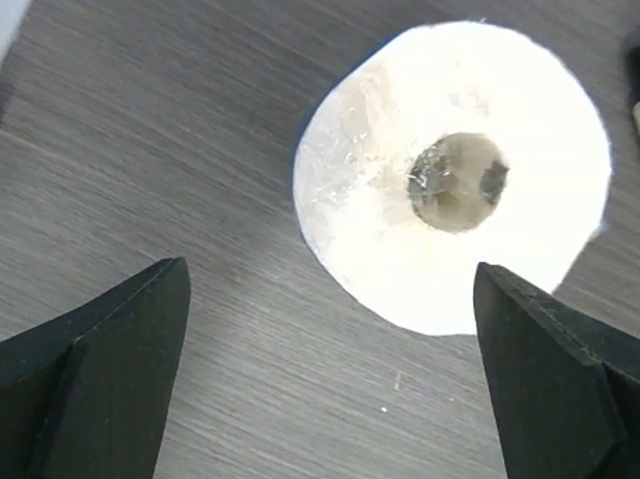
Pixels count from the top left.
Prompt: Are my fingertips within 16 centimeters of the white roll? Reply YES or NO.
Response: YES.

